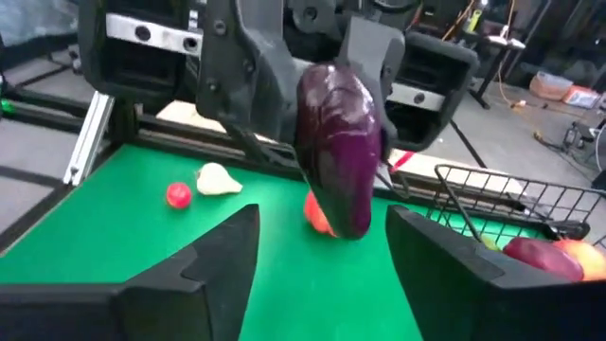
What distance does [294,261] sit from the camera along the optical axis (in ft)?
1.216

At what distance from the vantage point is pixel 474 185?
57.9 cm

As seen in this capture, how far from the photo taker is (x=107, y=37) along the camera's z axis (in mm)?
133

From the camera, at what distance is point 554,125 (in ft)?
12.044

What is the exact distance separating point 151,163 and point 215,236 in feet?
1.433

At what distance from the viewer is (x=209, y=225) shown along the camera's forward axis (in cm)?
38.9

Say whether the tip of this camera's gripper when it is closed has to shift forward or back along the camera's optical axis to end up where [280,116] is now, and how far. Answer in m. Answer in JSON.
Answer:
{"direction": "back", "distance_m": 0.024}

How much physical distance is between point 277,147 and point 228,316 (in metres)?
0.469

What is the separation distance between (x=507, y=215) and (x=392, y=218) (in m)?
0.521

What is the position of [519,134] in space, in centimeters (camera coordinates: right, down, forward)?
(233.7, -35.8, 326.8)

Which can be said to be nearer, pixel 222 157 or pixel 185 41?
pixel 185 41

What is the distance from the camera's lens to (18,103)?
0.500 metres

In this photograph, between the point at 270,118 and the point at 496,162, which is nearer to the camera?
the point at 270,118

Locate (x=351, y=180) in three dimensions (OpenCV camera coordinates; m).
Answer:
(0.014, 0.003, 0.083)

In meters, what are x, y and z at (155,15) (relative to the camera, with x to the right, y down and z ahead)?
(-0.064, -0.068, 0.136)

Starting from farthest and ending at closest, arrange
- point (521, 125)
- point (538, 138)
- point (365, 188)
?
point (521, 125) → point (538, 138) → point (365, 188)

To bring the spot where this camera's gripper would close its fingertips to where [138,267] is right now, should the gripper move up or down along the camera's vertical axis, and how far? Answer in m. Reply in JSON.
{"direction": "down", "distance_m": 0.086}

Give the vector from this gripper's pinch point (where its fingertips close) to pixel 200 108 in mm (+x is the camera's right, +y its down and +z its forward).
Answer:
(-54, -45, 25)

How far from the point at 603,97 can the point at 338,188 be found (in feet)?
18.736

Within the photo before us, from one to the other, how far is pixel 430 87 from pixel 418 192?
0.386 m

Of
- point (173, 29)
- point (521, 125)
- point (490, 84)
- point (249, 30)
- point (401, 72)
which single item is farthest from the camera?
point (490, 84)

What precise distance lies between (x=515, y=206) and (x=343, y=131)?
1.977ft

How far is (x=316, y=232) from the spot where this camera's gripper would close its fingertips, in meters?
0.317

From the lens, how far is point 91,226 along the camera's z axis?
35.3 cm

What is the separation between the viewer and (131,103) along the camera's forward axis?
18.20 inches

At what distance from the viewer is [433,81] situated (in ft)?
0.551

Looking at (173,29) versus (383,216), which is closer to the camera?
(173,29)
